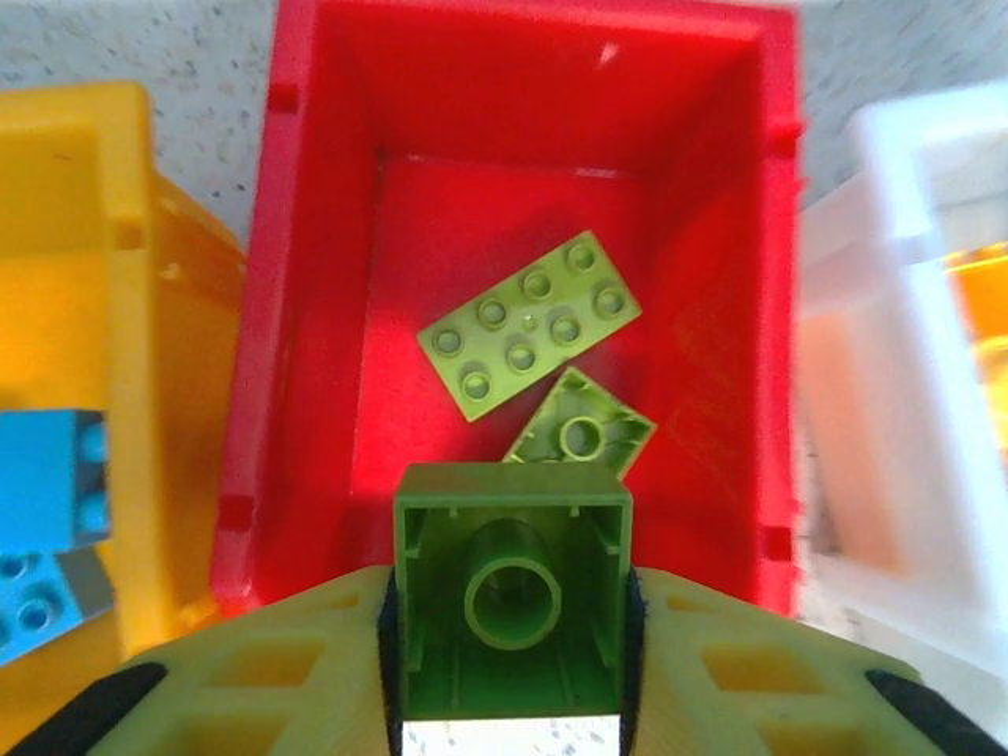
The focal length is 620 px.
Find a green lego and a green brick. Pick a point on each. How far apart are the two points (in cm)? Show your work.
Green lego: pixel (492, 347), depth: about 18.5 cm
Green brick: pixel (583, 424), depth: about 18.5 cm
Difference in the image plane: about 3.6 cm
Depth difference = 18.5 - 18.5 = 0.0 cm
Total distance = sqrt(difference in the image plane^2 + depth difference^2) = sqrt(3.6^2 + 0.0^2) = 3.6 cm
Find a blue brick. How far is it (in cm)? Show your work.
Pixel: (54, 449)
Edge pixels: (55, 410), (55, 550)
Apparent size = 550 - 410 = 140 px
Real size: about 3.1 cm
Distance = focal length * real size / apparent size = 620 * 3.1 / 140 = 13.7 cm
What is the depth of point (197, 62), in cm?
21.3
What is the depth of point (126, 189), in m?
0.13
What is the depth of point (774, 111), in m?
0.14
